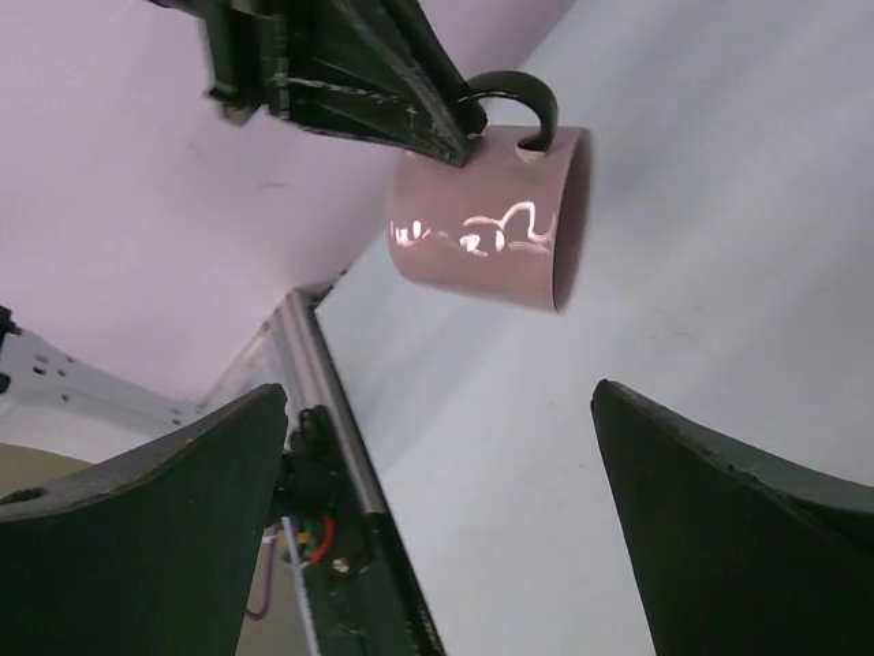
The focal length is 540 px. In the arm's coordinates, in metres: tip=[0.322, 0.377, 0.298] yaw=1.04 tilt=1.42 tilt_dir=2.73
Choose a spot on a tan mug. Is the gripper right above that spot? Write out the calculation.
Tan mug: at (489, 228)
Where the gripper would land: (712, 516)
Error right in the image ≈ -0.011 m
Error up in the image ≈ 0.094 m
Image right, in the arm's axes = (cos(yaw), sin(yaw)) = (cos(1.04), sin(1.04)) = (0.506, 0.862)
Image up, in the arm's axes = (-sin(yaw), cos(yaw)) = (-0.862, 0.506)
Move = error right × image right + error up × image up = -0.011 × (0.506, 0.862) + 0.094 × (-0.862, 0.506) = (-0.087, 0.038) m
Goal = tip + move = (0.322, 0.377) + (-0.087, 0.038) = (0.235, 0.415) m
Distance to move = √((-0.087)² + 0.038²) = 0.095 m
Lined up (within 0.02 m)? 0.095 ≥ 0.02, so no
